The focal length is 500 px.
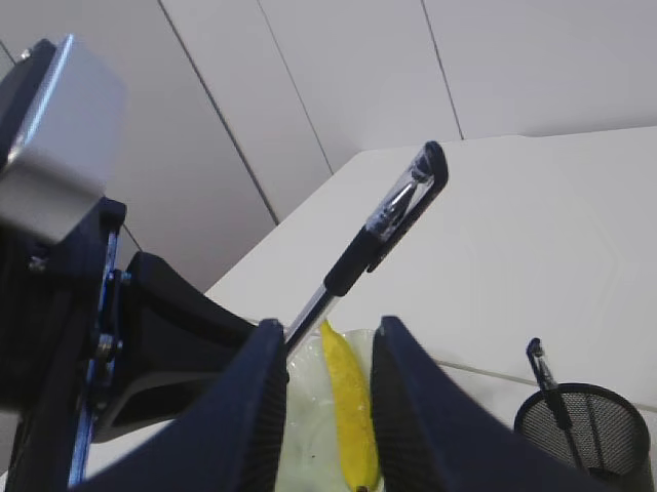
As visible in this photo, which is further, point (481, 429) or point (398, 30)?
point (398, 30)

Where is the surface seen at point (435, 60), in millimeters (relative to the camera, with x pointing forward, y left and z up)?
(1059, -221, 346)

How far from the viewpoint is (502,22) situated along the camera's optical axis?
3.057 feet

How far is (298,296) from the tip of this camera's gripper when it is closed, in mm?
714

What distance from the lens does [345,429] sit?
0.505m

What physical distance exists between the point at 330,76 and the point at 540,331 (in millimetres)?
872

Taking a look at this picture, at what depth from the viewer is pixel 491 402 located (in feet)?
1.688

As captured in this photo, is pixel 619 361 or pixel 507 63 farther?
pixel 507 63

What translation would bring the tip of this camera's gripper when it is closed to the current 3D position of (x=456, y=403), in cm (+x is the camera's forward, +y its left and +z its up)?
(-4.1, -2.1, -0.3)

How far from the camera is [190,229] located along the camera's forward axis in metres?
1.536

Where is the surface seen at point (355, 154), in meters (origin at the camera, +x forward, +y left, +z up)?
(1.357, -0.069, 0.194)

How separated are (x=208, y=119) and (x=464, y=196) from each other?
0.933 metres

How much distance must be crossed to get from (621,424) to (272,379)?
35.8cm

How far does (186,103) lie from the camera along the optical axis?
4.919 ft

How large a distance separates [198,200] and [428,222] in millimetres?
889

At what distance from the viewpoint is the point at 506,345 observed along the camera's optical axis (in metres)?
0.569

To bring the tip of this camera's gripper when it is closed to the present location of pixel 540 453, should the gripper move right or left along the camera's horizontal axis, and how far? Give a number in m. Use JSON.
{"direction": "right", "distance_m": 0.029}

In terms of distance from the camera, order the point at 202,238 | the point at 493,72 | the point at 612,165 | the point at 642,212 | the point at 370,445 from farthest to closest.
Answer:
the point at 202,238 → the point at 493,72 → the point at 612,165 → the point at 642,212 → the point at 370,445

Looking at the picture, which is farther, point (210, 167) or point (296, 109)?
point (210, 167)

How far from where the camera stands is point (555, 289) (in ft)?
2.029

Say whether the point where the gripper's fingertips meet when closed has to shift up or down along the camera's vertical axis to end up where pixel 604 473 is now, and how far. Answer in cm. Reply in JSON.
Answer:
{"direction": "down", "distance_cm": 17.2}

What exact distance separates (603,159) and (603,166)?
2.5cm

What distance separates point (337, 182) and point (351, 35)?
0.335m

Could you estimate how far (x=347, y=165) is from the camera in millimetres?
1269

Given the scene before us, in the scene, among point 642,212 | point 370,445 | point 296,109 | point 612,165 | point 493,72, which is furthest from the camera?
point 296,109

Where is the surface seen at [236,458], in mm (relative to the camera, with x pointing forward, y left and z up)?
(66, 12, -30)

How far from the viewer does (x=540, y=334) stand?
0.566 meters
